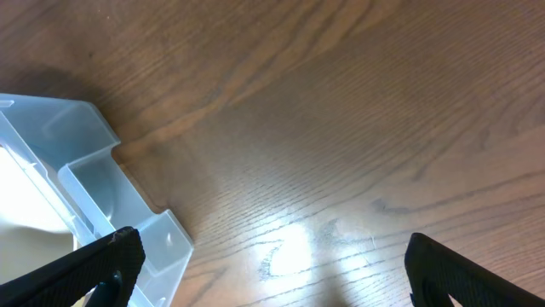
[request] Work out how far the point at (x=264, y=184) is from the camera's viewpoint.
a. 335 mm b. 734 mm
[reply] a. 335 mm
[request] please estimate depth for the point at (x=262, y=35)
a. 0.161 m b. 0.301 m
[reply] b. 0.301 m
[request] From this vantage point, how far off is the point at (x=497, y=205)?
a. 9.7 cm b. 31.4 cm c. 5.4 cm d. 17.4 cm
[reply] b. 31.4 cm
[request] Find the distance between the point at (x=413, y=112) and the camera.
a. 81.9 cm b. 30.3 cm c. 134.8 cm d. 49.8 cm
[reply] b. 30.3 cm
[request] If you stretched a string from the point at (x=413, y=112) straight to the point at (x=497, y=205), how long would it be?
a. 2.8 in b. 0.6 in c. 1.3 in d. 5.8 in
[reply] d. 5.8 in
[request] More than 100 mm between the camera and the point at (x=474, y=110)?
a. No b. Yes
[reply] b. Yes
